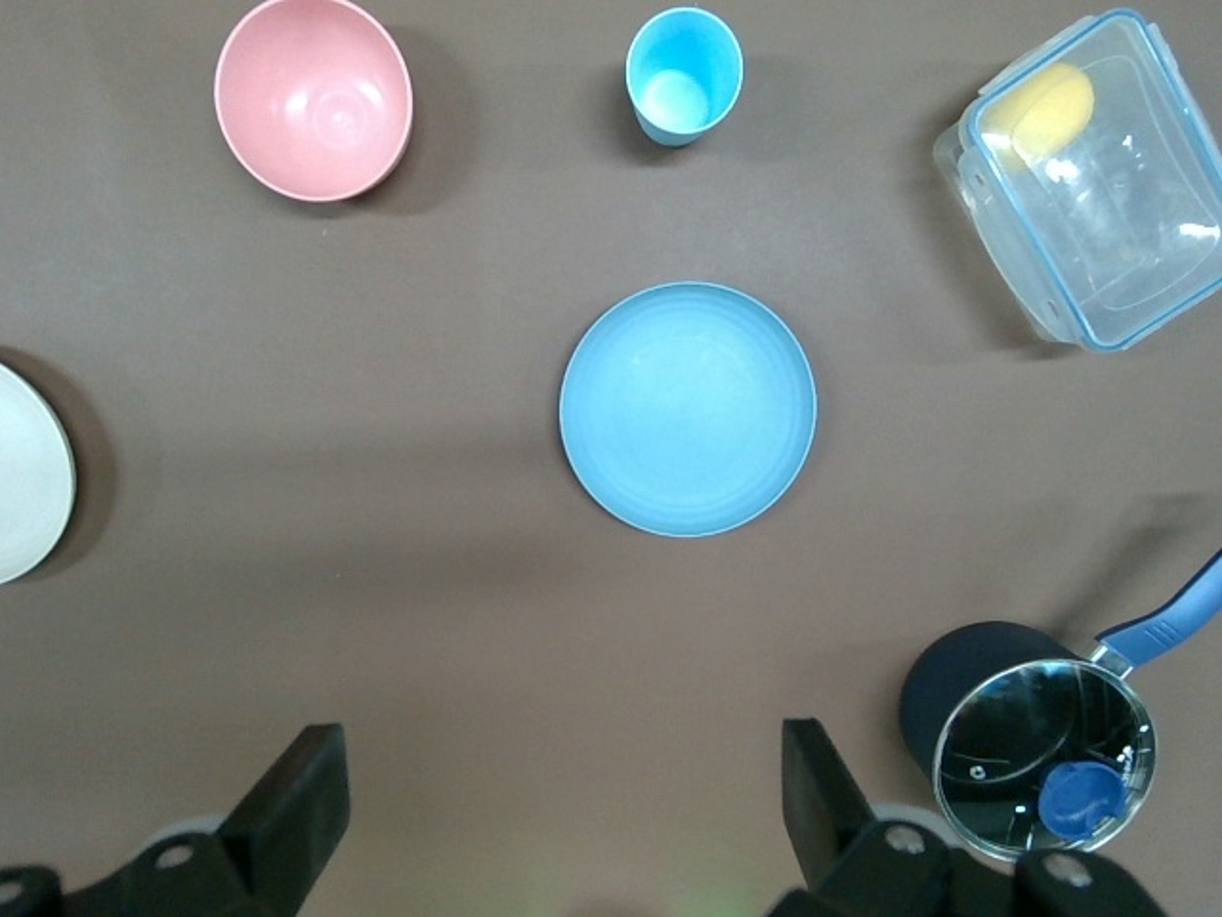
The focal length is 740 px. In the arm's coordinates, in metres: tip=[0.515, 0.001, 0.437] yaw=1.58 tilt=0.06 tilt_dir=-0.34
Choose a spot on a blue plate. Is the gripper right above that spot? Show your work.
Blue plate: pixel (690, 405)
Going straight down, the gripper lands at: (606, 445)
Error right in the picture ≈ 0.066 m
Error up in the picture ≈ 0.030 m
Picture right, in the arm's axes = (cos(yaw), sin(yaw)) = (cos(1.58), sin(1.58)) = (-0.009, 1.000)
Picture up, in the arm's axes = (-sin(yaw), cos(yaw)) = (-1.000, -0.009)
Move = error right × picture right + error up × picture up = 0.066 × (-0.009, 1.000) + 0.030 × (-1.000, -0.009) = (-0.031, 0.066) m
Target = tip + move = (0.515, 0.001) + (-0.031, 0.066) = (0.484, 0.067) m
Length of the move = √((-0.031)² + 0.066²) = 0.073 m
Lined up (within 0.02 m)? 0.073 ≥ 0.02, so no
